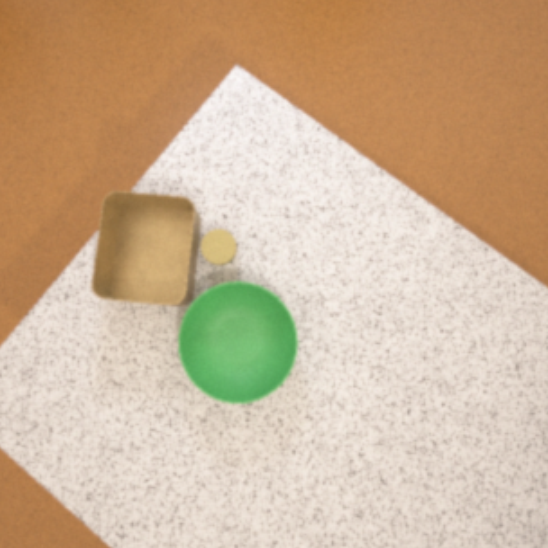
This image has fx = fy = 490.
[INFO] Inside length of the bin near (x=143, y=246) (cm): 16 centimeters
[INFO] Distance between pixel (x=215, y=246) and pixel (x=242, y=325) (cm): 14 centimeters
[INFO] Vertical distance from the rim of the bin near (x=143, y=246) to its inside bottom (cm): 9 centimeters
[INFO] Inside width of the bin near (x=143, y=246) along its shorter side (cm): 14 centimeters
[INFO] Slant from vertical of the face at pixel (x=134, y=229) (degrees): 90 degrees
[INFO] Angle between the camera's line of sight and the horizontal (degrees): 84 degrees
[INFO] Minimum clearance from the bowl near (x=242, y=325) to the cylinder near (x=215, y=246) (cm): 4 centimeters
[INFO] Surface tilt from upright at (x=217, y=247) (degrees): 90 degrees
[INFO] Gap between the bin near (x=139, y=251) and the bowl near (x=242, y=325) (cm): 1 centimeter
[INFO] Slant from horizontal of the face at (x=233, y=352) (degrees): 0 degrees
